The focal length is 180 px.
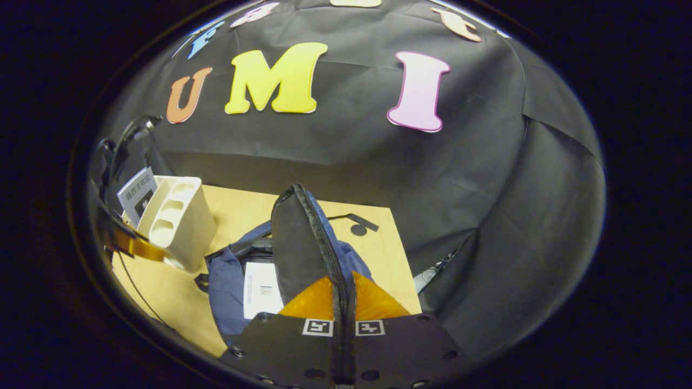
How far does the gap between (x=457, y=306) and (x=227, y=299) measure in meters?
0.95

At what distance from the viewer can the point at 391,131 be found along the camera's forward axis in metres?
0.47

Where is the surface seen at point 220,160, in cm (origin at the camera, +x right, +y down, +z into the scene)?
(-52.0, -24.7, 59.8)

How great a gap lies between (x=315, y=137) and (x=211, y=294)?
22.88 inches

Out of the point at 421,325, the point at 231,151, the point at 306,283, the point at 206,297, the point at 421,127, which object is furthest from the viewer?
the point at 231,151

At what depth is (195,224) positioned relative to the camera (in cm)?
35.1

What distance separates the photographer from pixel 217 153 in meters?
0.57

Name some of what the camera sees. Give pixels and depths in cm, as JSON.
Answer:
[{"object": "schoolbag", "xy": [233, 281], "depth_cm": 32.5}]

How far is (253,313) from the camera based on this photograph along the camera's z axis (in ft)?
0.91

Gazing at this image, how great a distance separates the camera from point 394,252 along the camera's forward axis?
1.753 ft

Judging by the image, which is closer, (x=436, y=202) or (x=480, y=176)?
(x=480, y=176)

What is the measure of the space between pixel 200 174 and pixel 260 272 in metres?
0.62

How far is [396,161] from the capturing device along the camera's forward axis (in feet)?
1.77

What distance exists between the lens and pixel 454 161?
0.49 meters

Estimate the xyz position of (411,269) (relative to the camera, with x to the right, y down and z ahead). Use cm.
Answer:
(40.9, 39.5, 95.6)

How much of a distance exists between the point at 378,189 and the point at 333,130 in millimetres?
289

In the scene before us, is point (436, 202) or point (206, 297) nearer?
point (206, 297)

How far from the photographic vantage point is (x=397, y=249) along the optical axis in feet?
1.78
